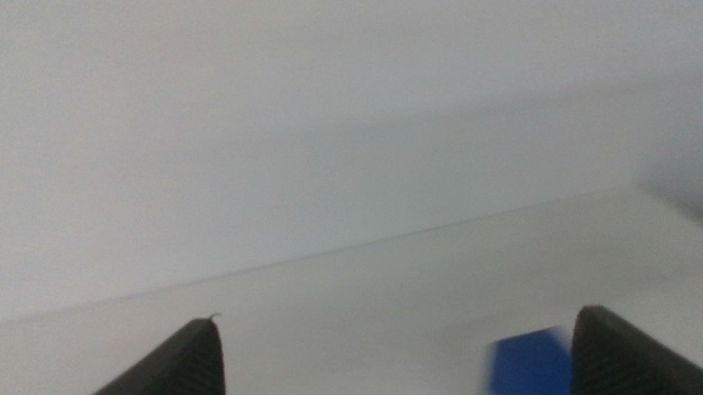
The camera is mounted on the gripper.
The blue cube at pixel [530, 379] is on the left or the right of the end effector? The answer is right.
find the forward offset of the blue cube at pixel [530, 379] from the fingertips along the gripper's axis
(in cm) 19.5cm or so.
